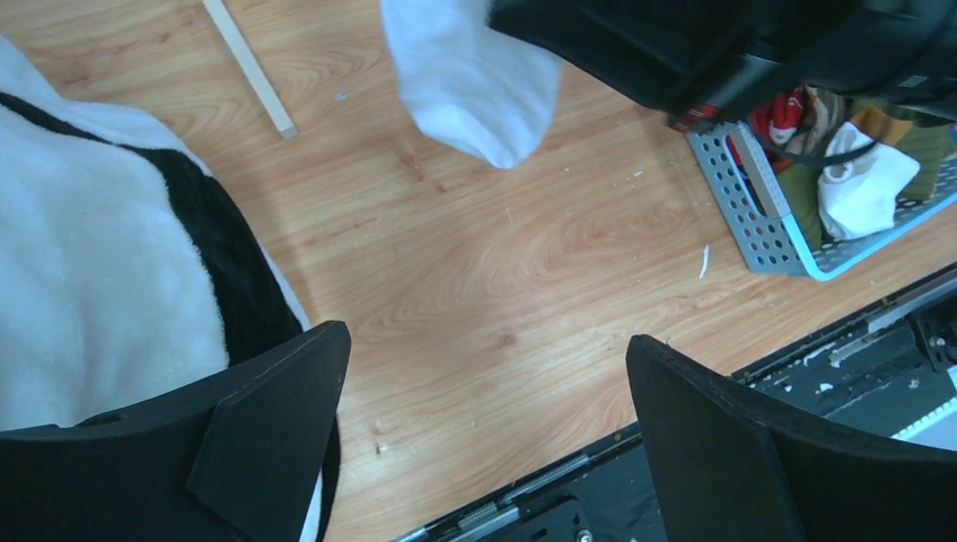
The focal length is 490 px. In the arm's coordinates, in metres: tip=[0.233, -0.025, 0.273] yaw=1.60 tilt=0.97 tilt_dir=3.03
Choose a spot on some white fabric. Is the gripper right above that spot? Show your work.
White fabric: pixel (480, 79)
Spot straight below the gripper: (425, 324)
Offset right in the image ≈ 0.006 m
Offset up in the image ≈ 0.111 m
Image right, in the arm's axes = (cos(yaw), sin(yaw)) = (cos(1.60), sin(1.60)) = (-0.029, 1.000)
Image up, in the arm's axes = (-sin(yaw), cos(yaw)) = (-1.000, -0.029)
Move = offset right × image right + offset up × image up = 0.006 × (-0.029, 1.000) + 0.111 × (-1.000, -0.029) = (-0.111, 0.003) m
New position = tip + move = (0.233, -0.025) + (-0.111, 0.003) = (0.122, -0.022) m
Length of the move = √((-0.111)² + 0.003²) = 0.111 m
Lined up (within 0.02 m)? 0.111 ≥ 0.02, so no
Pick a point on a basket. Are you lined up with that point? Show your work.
Basket: pixel (775, 251)
Spot straight below the gripper: (425, 324)
Offset right in the image ≈ 0.301 m
Offset up in the image ≈ 0.069 m
Image right, in the arm's axes = (cos(yaw), sin(yaw)) = (cos(1.60), sin(1.60)) = (-0.029, 1.000)
Image up, in the arm's axes = (-sin(yaw), cos(yaw)) = (-1.000, -0.029)
Move = offset right × image right + offset up × image up = 0.301 × (-0.029, 1.000) + 0.069 × (-1.000, -0.029) = (-0.078, 0.299) m
New position = tip + move = (0.233, -0.025) + (-0.078, 0.299) = (0.155, 0.274) m
Length of the move = √((-0.078)² + 0.299²) = 0.309 m
Lined up (within 0.02 m)? 0.309 ≥ 0.02, so no
